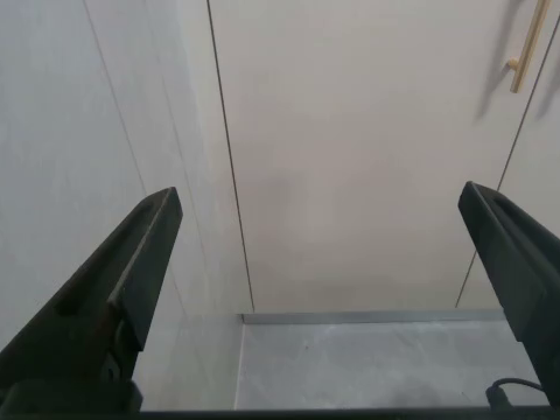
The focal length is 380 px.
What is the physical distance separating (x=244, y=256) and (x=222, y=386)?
24.6 centimetres

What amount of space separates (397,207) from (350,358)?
349 mm

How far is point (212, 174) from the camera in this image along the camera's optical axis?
65.3 cm

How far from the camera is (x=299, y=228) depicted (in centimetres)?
73.8

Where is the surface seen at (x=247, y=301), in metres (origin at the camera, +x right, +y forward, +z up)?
(-0.072, 0.873, -0.209)

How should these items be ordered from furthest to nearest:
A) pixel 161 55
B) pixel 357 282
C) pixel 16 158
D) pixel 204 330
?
1. pixel 357 282
2. pixel 204 330
3. pixel 161 55
4. pixel 16 158

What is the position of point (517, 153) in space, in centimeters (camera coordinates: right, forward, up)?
(41.1, 64.1, 9.8)

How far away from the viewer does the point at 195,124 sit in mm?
575

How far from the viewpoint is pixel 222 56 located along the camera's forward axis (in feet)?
1.761

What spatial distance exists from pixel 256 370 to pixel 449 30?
0.704m

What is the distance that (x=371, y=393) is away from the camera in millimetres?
751

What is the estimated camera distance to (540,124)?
60.2cm

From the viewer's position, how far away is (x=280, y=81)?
0.559m

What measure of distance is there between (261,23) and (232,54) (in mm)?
57

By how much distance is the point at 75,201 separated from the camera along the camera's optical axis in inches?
11.38

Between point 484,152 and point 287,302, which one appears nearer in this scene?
point 484,152

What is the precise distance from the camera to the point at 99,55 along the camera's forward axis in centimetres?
32.9

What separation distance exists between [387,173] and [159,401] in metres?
0.488

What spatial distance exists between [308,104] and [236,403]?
58.2cm

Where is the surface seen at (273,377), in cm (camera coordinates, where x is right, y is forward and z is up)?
(-1.2, 78.2, -34.5)

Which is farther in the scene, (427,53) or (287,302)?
(287,302)

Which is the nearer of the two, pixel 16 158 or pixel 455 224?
pixel 16 158

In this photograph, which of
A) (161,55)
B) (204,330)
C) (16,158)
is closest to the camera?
(16,158)
